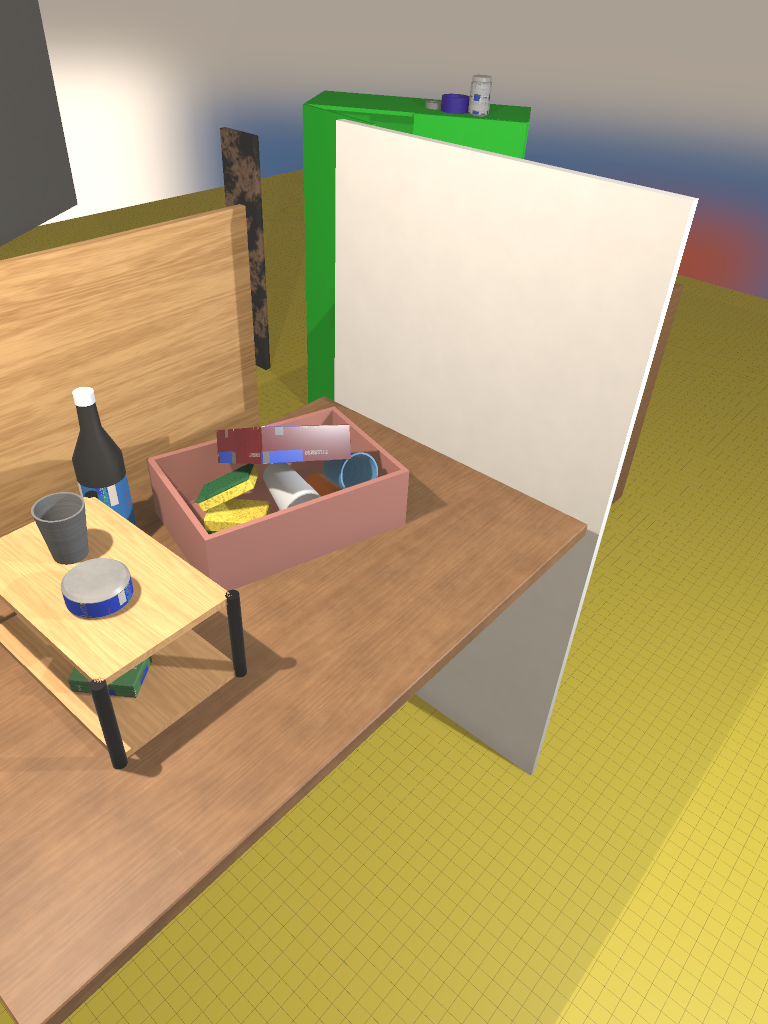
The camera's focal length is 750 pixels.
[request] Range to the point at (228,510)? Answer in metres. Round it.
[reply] The camera is 1.3 m from the point at (228,510).
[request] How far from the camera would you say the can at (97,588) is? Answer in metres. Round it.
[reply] Roughly 0.9 m from the viewpoint.
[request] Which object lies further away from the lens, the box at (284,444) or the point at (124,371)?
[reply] The point at (124,371) sits farther back.
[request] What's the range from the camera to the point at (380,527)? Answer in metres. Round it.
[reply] It's about 1.4 m away.
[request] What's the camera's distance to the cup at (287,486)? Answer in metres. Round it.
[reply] 1.3 m from the camera.
